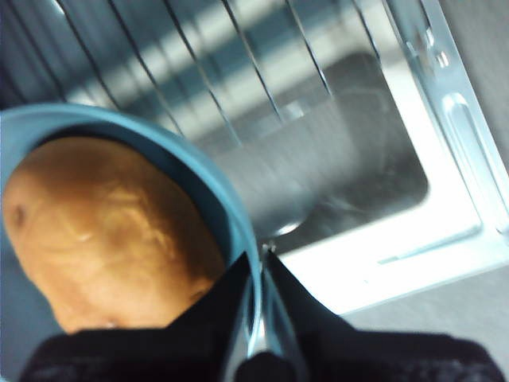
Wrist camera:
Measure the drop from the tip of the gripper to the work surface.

4.7 in

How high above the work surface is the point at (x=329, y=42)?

0.0 in

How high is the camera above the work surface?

9.4 in

